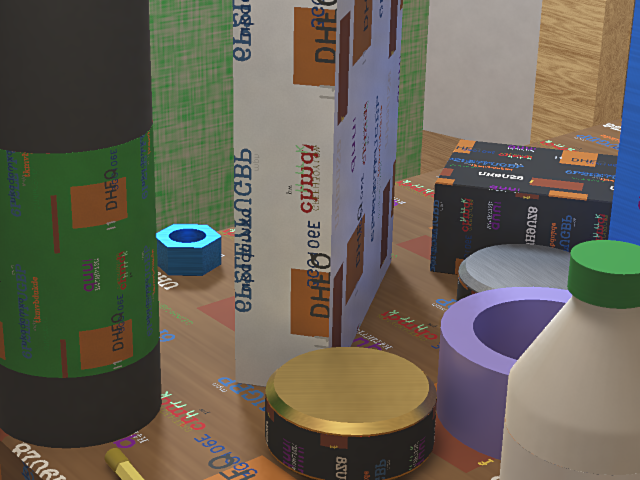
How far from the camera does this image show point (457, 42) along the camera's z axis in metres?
3.880

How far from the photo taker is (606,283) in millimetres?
437

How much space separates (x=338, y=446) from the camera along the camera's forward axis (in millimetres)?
602

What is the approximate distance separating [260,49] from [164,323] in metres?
0.212

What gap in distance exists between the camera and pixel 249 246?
2.201 ft

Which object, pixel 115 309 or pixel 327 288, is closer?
pixel 115 309

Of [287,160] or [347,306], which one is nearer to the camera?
[287,160]

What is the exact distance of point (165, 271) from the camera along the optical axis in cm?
83.7

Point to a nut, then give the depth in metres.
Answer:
(188, 250), 0.828 metres

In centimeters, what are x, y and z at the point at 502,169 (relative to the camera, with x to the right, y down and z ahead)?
(12.1, -4.7, 84.9)

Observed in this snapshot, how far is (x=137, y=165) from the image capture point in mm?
608

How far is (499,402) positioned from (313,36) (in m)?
0.200

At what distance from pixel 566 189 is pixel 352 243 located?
0.173 m

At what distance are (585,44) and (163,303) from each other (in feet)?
9.023

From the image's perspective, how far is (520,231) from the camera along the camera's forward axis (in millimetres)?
820

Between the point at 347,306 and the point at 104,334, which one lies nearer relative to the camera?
the point at 104,334

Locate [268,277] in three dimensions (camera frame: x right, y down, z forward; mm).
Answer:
(-27, 20, 675)

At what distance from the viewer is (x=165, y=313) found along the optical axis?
78.3 cm
